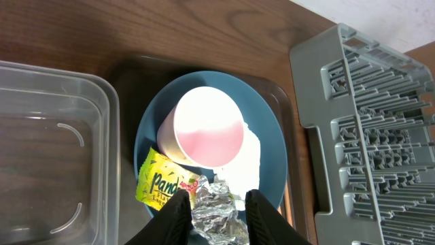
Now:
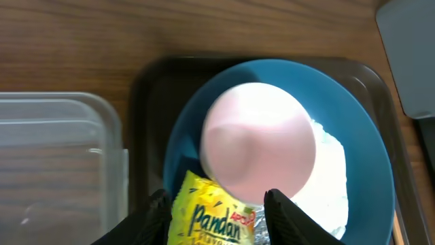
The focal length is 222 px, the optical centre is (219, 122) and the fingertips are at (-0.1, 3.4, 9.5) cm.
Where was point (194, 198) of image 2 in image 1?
[153, 168]
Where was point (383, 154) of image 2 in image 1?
[282, 147]
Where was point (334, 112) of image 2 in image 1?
[256, 116]
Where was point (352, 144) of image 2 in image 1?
[265, 140]
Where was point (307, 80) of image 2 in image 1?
[241, 91]
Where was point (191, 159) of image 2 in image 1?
[150, 139]
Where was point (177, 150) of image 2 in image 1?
[142, 132]
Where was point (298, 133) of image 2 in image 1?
[233, 126]
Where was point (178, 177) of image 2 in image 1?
[141, 151]
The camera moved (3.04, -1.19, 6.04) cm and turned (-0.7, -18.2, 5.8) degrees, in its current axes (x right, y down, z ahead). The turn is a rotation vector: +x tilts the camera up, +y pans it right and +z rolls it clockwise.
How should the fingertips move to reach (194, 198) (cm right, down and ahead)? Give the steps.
Match in image 1: (153, 168)
Lens distortion: small
With the camera's turn undone = (153, 168) rotated by (0.7, 18.2, -5.8) degrees = (230, 166)
Disparity in x = 230 - 194 = 36 px
Pixels from centre = 230 - 219 = 11 px
Depth = (focal length * move right - pixels from centre * move ahead) / disparity = (222 * 3.04 - 11 * 6.04) / 36 = (674.88 - 66.44) / 36 = 608.44 / 36 = 16.9 cm
Right of the camera = (x - centre x) * depth / focal length = (194 - 219) * 16.9 / 222 = -1.9 cm
Down from the camera = (y - centre y) * depth / focal length = (198 - 122) * 16.9 / 222 = 5.8 cm
From the fingertips = (right, down, depth) - fingertips = (-1.9, 5.8, 16.9) - (-0.1, 3.4, 9.5) = (-1.8, 2.4, 7.4) cm
Between the fingers? no
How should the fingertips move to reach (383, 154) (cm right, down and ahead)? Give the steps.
Match in image 1: (282, 147)
Lens distortion: small
With the camera's turn undone = (282, 147) rotated by (0.7, 18.2, -5.8) degrees = (371, 137)
Disparity in y = 137 - 154 = -17 px
Pixels from centre = 137 - 122 = 15 px
Depth = (focal length * move down - pixels from centre * move ahead) / disparity = (222 * (-1.19) - 15 * 6.04) / (-17) = (-264.18 - 90.6) / (-17) = -354.78 / (-17) = 20.9 cm
Right of the camera ≈ 15.7 cm
Down from the camera ≈ 3.0 cm
From the fingertips = (right, down, depth) - fingertips = (15.7, 3.0, 20.9) - (-0.1, 3.4, 9.5) = (15.8, -0.4, 11.4) cm
Between the fingers? no
